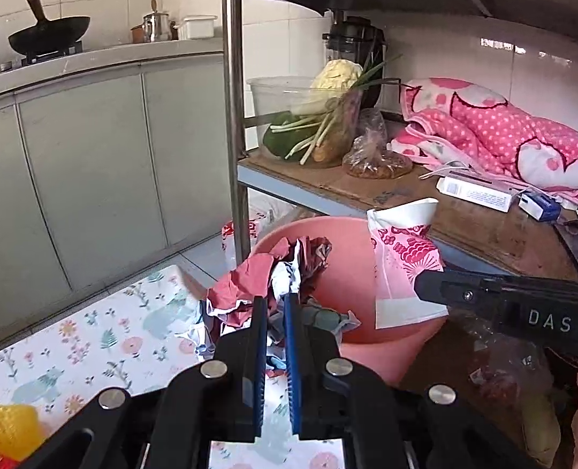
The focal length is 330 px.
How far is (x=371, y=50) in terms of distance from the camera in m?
0.561

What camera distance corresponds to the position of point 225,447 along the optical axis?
210 millimetres

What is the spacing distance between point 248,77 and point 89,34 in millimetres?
787

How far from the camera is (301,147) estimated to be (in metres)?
0.573

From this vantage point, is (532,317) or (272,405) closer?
(532,317)

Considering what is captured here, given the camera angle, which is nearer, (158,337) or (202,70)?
(158,337)

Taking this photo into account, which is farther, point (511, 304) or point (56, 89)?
point (56, 89)

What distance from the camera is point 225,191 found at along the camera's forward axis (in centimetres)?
127.6

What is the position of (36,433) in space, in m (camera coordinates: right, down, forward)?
(-0.193, 0.158, 0.163)

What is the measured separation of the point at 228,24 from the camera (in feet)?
1.694

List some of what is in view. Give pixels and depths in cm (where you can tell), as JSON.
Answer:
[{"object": "pink cloth", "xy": [483, 127], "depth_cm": 54.7}, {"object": "pink bucket", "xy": [349, 266], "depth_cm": 46.1}, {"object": "metal shelf rack", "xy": [234, 74], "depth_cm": 56.9}, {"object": "cup", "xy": [402, 255], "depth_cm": 20.5}, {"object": "floral tablecloth", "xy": [108, 341], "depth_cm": 28.6}, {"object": "yellow wrapper", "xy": [6, 429]}]

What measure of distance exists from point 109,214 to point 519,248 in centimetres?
105.0

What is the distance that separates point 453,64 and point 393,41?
0.545 ft

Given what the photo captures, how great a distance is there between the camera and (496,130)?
527 millimetres

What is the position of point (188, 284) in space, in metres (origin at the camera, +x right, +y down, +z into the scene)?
(-0.113, 0.057, 0.360)

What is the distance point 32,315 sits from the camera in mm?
806

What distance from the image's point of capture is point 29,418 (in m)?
0.168

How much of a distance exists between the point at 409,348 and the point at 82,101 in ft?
3.119
